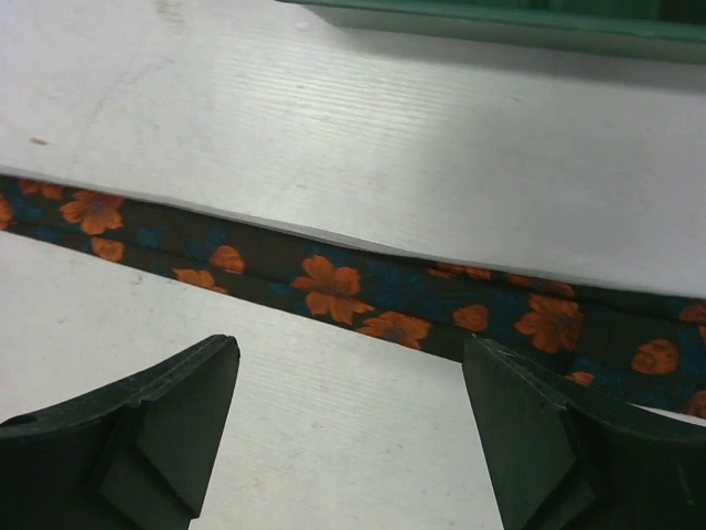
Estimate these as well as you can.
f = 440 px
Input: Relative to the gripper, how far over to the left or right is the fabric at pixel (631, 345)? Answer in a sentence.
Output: The lateral move that lines the hand up with the fabric at pixel (631, 345) is 15.9 cm to the right.
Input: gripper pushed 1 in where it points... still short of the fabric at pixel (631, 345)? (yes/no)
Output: yes
